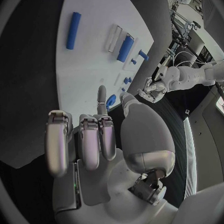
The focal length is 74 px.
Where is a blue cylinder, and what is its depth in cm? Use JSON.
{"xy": [125, 47], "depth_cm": 16.8}
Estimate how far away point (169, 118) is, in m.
1.501
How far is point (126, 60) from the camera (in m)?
0.250
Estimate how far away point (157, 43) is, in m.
0.339
